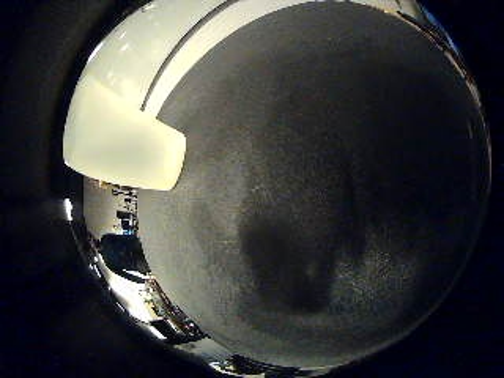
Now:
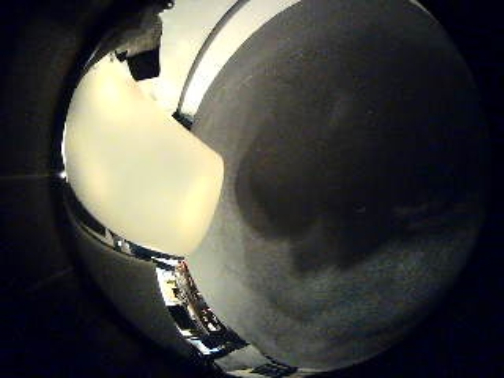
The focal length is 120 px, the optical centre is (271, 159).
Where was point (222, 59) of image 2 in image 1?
[179, 72]
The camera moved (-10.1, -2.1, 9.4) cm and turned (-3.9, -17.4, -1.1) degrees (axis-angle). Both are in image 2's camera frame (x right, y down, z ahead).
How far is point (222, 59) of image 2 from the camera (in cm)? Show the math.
Same point in image 1: (179, 72)
Lens distortion: too large to triangulate
Depth ≈ 45.4 cm
